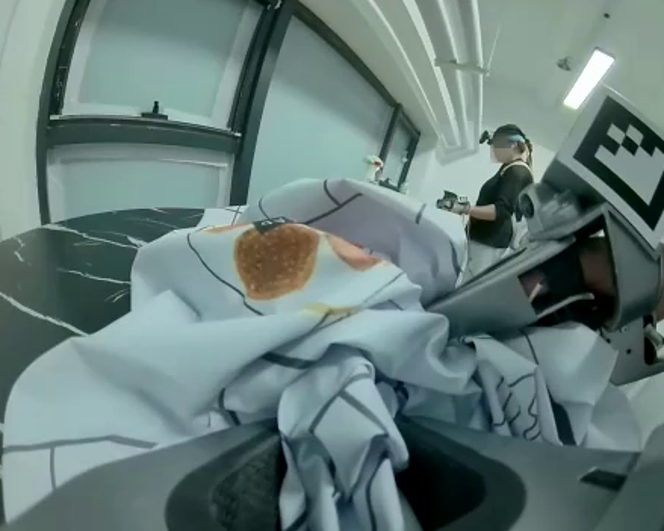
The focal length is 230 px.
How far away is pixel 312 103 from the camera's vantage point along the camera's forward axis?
53.97 inches

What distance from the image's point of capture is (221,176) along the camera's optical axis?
44.48 inches

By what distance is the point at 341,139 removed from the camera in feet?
5.78

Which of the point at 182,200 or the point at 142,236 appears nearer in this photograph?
the point at 142,236

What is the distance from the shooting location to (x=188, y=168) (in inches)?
38.01

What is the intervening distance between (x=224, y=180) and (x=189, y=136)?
1.011 ft

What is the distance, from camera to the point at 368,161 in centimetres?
143.4

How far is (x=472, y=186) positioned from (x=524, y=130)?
1.32m

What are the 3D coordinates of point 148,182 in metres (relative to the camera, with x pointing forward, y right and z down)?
(0.841, -0.793, -0.384)

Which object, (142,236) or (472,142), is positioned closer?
(142,236)

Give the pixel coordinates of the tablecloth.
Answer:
[273,260]

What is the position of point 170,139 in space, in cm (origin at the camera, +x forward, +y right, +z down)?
(81.3, -67.8, -54.7)

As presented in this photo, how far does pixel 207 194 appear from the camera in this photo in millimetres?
1111

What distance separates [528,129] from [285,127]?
12.934 ft

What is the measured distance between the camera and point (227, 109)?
3.301 feet

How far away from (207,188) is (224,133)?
0.928 feet

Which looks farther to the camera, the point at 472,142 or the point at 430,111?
the point at 472,142

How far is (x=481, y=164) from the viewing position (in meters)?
3.22
